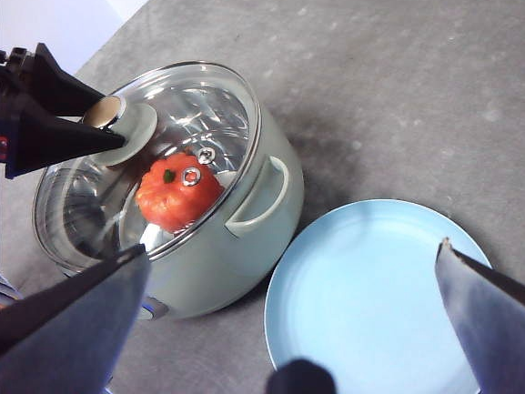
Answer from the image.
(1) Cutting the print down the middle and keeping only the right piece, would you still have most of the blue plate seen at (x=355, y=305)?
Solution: yes
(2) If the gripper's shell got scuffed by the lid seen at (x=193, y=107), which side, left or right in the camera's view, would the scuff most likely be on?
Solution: left
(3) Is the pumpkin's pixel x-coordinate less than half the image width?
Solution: yes
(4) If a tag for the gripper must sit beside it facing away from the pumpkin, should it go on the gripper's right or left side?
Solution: right
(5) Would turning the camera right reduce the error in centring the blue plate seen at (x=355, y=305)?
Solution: yes
